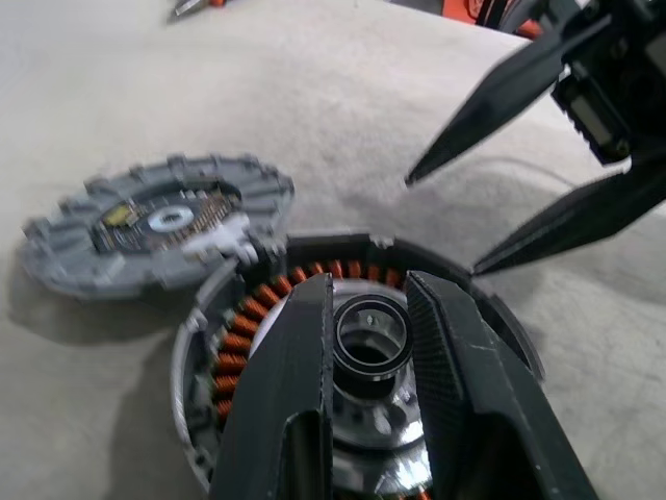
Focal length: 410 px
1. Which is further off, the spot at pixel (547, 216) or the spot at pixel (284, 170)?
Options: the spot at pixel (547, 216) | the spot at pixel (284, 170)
the spot at pixel (284, 170)
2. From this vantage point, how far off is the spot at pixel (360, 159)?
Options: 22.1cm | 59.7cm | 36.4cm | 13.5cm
22.1cm
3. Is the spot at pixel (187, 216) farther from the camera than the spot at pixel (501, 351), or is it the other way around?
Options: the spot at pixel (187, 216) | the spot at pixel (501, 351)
the spot at pixel (187, 216)
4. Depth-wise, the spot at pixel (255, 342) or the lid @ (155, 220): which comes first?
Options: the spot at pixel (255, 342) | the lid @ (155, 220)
the spot at pixel (255, 342)
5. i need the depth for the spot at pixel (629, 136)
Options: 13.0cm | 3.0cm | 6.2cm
13.0cm
